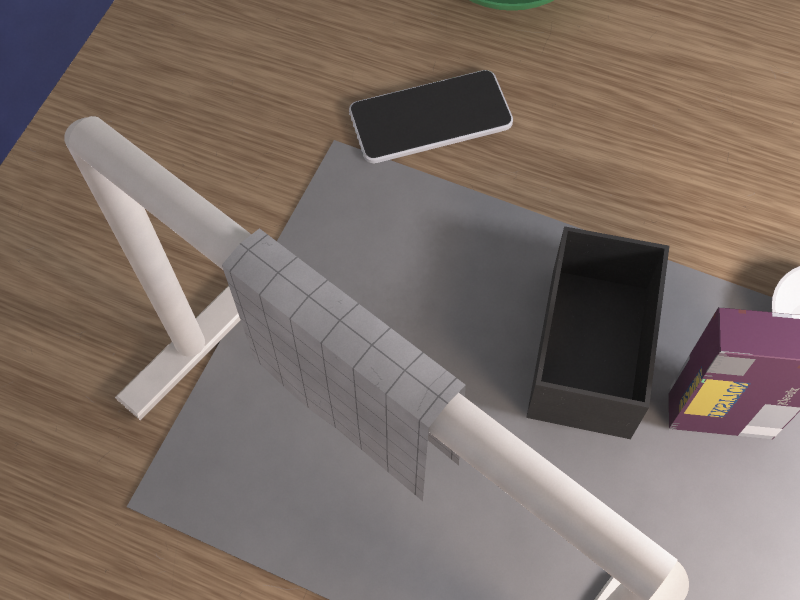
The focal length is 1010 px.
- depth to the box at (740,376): 77.2 centimetres
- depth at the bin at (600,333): 92.8 centimetres
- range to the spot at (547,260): 96.7 centimetres
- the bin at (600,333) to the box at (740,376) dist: 17.6 centimetres
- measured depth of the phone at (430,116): 103.4 centimetres
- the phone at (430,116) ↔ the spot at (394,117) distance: 3.7 centimetres
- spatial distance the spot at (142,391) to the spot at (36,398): 10.1 centimetres
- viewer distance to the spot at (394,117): 103.4 centimetres
